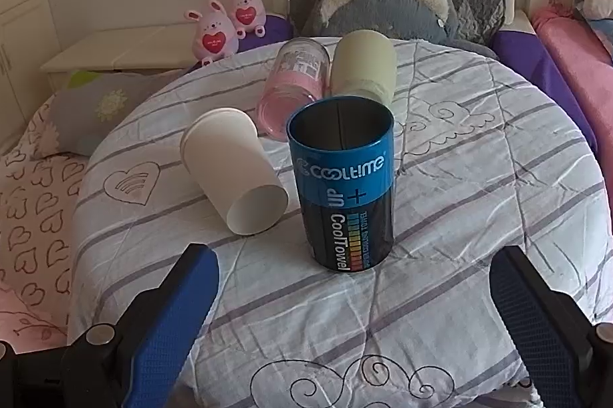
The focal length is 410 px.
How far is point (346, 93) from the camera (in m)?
0.42
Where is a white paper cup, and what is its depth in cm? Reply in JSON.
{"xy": [224, 157], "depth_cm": 31.5}
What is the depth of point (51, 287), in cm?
73.6
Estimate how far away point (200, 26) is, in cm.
92.9
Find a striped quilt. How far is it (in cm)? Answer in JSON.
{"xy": [387, 377], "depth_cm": 22.1}
